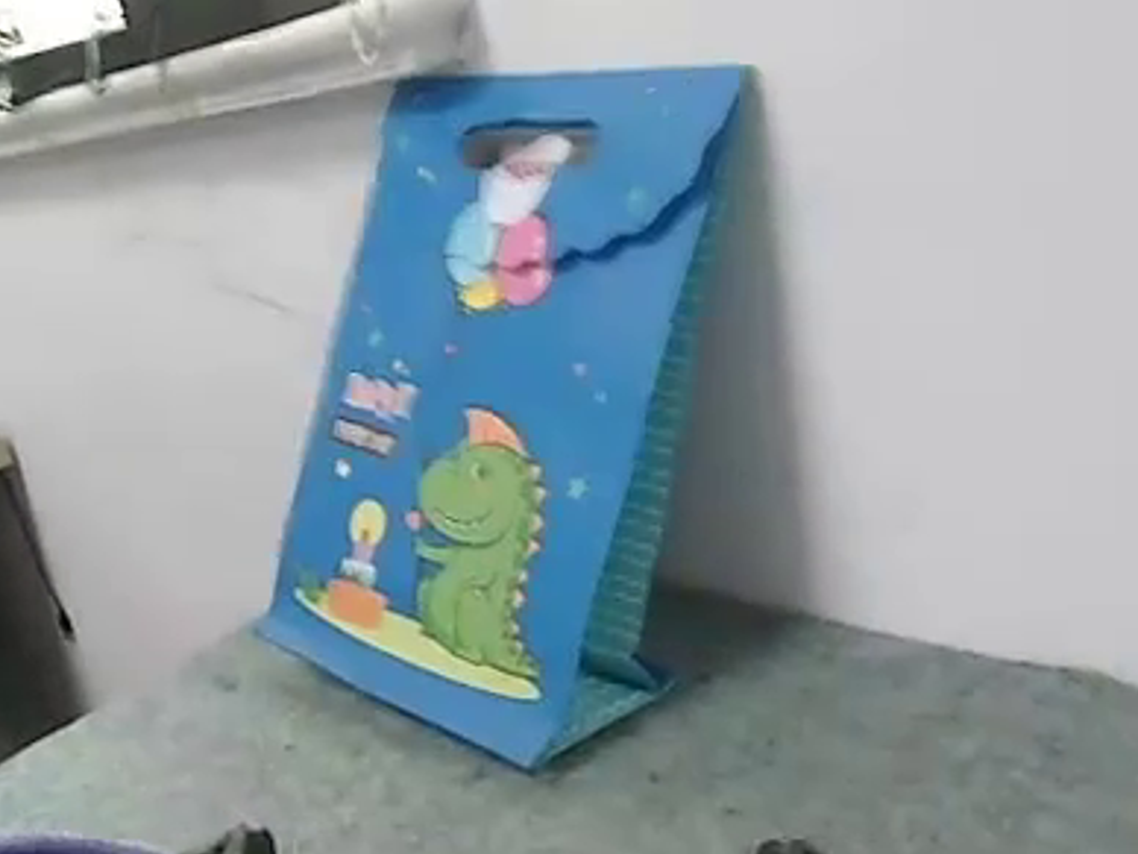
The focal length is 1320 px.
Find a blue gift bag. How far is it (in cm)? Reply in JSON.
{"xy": [526, 403], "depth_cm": 52.0}
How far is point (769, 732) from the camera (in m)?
0.487
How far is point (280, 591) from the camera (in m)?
0.619
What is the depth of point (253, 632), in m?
0.680
